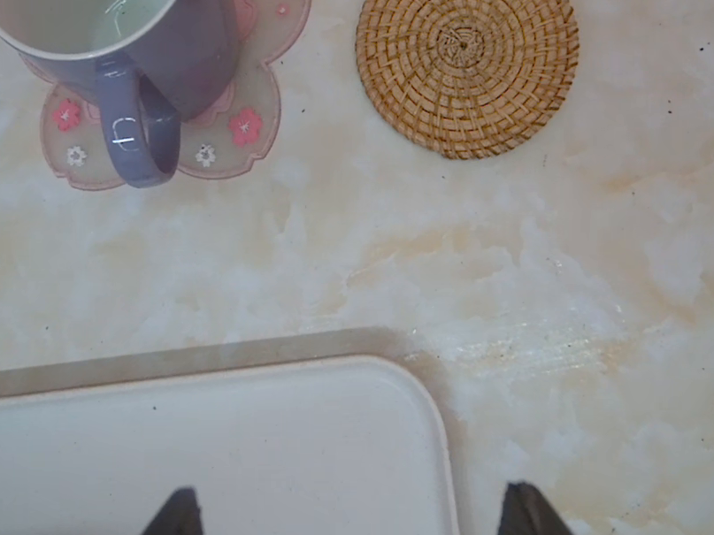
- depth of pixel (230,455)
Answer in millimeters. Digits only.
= 267
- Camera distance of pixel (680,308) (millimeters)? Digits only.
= 271
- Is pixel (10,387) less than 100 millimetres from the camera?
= Nope.
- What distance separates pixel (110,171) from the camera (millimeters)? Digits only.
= 286
